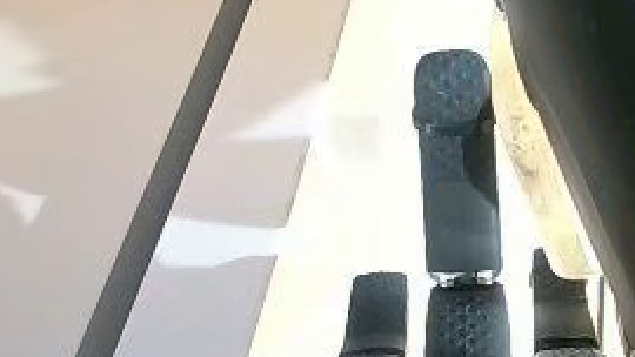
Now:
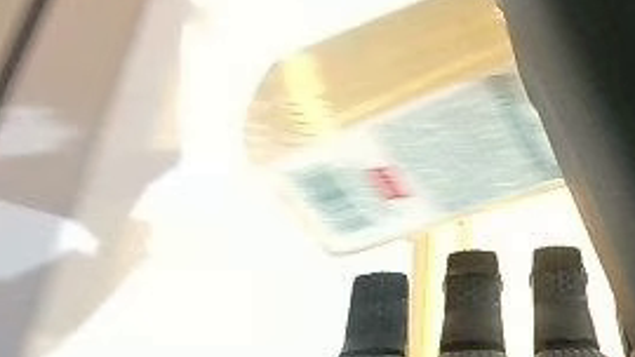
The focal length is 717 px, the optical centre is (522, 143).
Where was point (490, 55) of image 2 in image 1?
out of view
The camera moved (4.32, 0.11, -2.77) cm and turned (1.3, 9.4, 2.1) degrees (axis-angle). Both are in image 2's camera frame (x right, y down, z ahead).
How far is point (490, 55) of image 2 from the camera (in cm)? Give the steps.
In image 1: out of view, so can't triangulate
Depth by eye: about 17.8 cm
